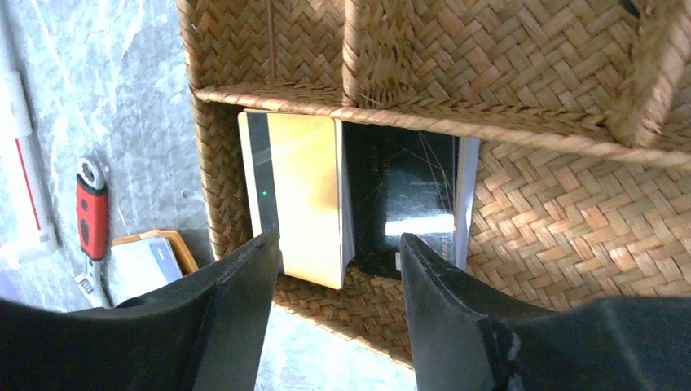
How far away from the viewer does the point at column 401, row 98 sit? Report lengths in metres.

0.163 metres

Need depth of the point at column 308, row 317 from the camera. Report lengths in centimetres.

17.1 centimetres

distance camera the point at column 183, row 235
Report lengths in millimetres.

313 millimetres

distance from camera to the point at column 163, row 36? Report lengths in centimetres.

24.3 centimetres

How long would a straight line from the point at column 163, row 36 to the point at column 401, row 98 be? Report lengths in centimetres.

18.5 centimetres

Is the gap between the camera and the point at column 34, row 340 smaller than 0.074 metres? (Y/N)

Y

